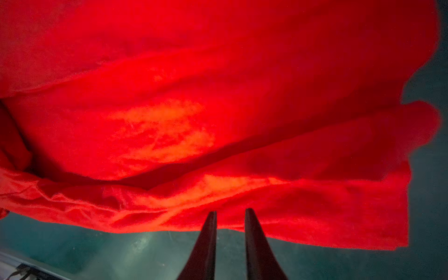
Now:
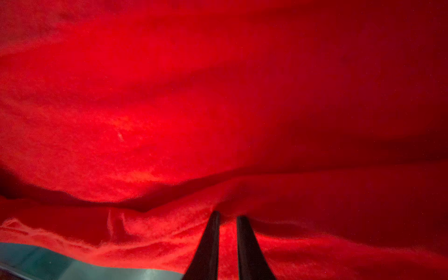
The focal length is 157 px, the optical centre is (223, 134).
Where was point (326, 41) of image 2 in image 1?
[226, 67]
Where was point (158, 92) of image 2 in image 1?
[149, 100]
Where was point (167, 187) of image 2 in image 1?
[158, 161]
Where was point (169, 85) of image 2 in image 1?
[155, 95]
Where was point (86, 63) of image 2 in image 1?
[111, 87]
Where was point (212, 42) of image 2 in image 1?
[174, 71]
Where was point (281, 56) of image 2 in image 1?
[207, 75]
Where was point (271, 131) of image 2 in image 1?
[211, 117]
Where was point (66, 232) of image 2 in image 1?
[94, 201]
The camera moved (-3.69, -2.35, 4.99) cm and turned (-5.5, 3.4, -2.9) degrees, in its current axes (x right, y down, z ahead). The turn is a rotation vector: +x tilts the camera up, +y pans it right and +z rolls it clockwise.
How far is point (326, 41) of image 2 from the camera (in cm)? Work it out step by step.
Same point in image 1: (226, 67)
Lens distortion: small, but non-square pixels can throw off triangulation
Estimated depth ≈ 5.3 cm
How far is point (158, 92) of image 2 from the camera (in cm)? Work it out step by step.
Same point in image 1: (149, 100)
Lens distortion: small
Corrected for the turn = (149, 100) rotated by (5.5, -3.4, 2.9) degrees = (137, 78)
Shift in x = 137 − 158 = -21 px
Pixels from centre = 137 − 223 = -86 px
Depth = (focal length × move right − pixels from centre × move ahead) ÷ shift = (157 × (-3.69) − (-86) × 4.99) ÷ (-21) = (-579.33 − (-429.14)) ÷ (-21) = -150.19 ÷ (-21) = 7.2 cm
